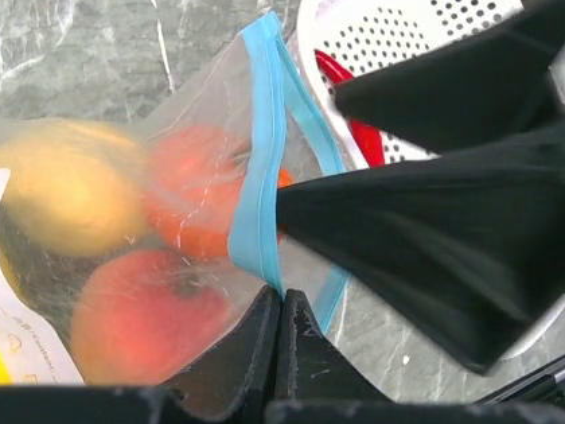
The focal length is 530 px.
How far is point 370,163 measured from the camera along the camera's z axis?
450 mm

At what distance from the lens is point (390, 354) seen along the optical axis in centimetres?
48.2

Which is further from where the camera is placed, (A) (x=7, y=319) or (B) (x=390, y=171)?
(A) (x=7, y=319)

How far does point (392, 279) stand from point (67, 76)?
304mm

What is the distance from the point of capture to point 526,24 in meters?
0.194

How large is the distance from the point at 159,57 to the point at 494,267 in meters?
0.328

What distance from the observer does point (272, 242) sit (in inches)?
5.87

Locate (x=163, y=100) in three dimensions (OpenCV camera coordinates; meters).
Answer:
(-0.088, -0.083, 0.400)

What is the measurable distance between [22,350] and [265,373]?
175 millimetres

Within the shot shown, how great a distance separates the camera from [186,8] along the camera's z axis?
41.4 cm

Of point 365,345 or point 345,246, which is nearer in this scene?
point 345,246

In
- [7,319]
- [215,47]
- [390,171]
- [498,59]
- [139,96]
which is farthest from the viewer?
[215,47]

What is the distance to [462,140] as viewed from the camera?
224 millimetres

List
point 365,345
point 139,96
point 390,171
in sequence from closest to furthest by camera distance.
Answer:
1. point 390,171
2. point 139,96
3. point 365,345

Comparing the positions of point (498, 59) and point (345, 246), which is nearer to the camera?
point (345, 246)

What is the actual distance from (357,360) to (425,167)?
35.9cm

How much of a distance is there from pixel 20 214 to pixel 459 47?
253 millimetres

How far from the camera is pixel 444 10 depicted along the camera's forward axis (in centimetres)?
50.8

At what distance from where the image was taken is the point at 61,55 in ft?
1.214

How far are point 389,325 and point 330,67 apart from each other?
237mm

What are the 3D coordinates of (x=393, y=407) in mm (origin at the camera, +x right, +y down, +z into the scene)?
(7, 12, 32)

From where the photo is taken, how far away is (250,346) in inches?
3.88

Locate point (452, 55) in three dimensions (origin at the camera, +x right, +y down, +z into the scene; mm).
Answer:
(67, -61, 207)
